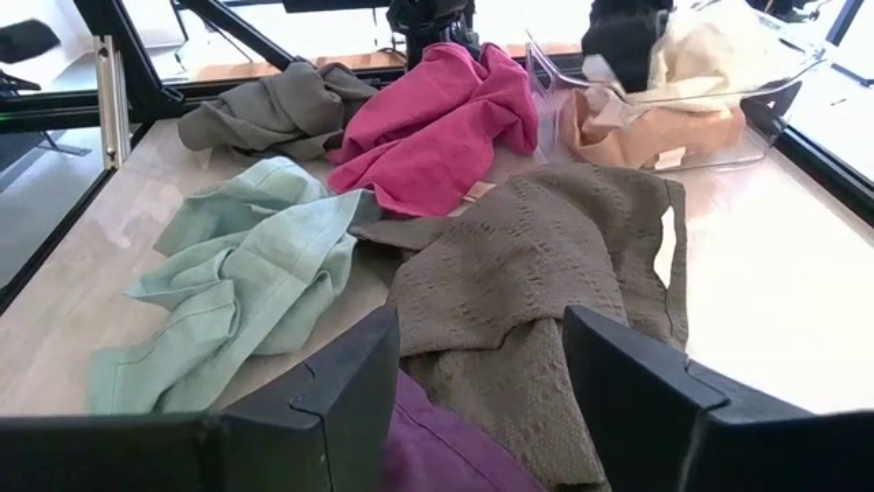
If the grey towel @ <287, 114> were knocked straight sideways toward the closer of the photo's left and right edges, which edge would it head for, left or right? Left.
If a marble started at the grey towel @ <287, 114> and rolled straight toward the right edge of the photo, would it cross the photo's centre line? Yes.
